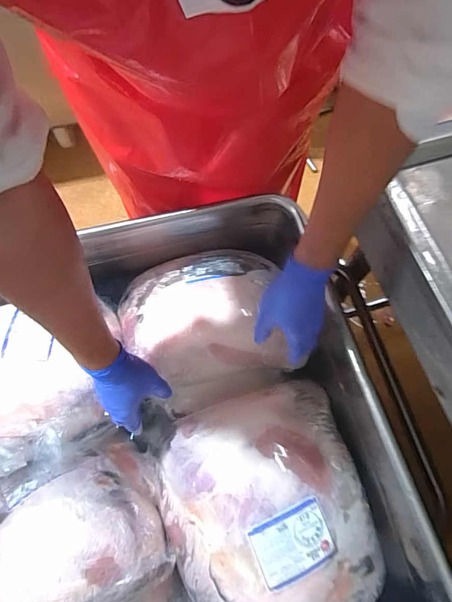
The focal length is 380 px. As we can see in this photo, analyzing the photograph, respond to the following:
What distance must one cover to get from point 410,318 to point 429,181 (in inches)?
6.84

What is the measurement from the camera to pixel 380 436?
1.626 feet

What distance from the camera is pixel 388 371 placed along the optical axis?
597 mm

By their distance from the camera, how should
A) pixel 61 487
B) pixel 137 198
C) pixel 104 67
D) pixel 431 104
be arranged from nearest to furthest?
pixel 431 104, pixel 104 67, pixel 61 487, pixel 137 198

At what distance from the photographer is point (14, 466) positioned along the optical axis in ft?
1.81

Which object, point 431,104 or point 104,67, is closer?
point 431,104

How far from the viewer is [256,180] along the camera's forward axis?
25.62 inches

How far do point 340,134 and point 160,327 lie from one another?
38.0 centimetres

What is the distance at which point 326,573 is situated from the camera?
0.51 metres

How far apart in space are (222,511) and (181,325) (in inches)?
10.46

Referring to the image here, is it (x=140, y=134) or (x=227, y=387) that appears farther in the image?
(x=227, y=387)

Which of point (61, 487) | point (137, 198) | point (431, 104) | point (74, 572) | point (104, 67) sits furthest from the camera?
point (137, 198)

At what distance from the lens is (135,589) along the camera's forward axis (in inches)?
19.86

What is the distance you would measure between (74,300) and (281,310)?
0.771ft

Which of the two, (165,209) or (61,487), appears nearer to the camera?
(61,487)

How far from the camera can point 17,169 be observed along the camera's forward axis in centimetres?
26.7

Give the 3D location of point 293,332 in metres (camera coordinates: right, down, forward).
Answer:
(0.084, 0.039, 0.473)

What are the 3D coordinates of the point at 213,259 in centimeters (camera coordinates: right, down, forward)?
(-2.3, -7.6, 68.0)

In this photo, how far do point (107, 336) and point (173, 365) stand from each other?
0.16 metres

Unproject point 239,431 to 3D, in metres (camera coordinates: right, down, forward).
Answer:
(0.020, 0.194, 0.569)

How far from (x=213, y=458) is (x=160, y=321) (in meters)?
0.22

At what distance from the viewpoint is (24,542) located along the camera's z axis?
51.1 cm

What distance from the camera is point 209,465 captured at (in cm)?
54.9
